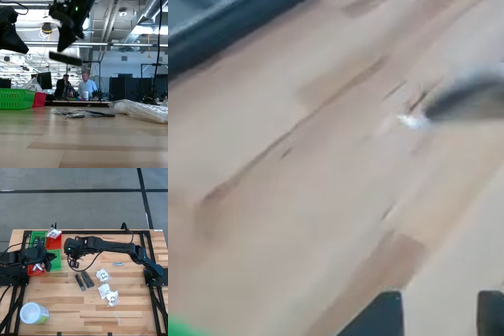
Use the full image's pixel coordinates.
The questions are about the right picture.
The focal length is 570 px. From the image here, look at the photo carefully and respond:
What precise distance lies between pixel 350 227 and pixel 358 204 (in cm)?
1.9

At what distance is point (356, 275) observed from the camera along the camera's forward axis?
1.048 ft

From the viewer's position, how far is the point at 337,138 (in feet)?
1.302

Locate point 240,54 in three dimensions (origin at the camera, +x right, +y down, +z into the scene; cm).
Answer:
(-7.2, -8.6, 45.2)

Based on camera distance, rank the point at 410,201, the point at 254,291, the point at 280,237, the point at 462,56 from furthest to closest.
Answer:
the point at 462,56
the point at 410,201
the point at 280,237
the point at 254,291

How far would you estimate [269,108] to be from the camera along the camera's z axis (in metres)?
0.413

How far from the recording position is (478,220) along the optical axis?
35.3 cm

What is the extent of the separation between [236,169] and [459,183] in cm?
14.6

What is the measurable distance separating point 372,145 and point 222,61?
0.451ft

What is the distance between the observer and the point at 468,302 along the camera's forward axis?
31.1 centimetres

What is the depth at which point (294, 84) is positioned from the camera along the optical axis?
434mm

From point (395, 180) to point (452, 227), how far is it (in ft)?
0.167

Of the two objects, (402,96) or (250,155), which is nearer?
(250,155)

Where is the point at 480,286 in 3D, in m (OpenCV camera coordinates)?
(0.084, 0.069, 0.318)

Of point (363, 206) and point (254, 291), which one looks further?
point (363, 206)

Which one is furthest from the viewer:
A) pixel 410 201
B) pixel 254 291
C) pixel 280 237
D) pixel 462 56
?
pixel 462 56

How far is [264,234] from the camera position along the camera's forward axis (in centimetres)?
33.7

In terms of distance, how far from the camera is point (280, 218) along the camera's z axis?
0.345m

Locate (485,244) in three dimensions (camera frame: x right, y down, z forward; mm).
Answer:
(93, 47, 340)

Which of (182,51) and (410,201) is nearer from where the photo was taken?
(410,201)

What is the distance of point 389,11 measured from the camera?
0.515 m

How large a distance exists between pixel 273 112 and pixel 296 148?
0.039 metres

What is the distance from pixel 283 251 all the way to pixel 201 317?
0.059 metres
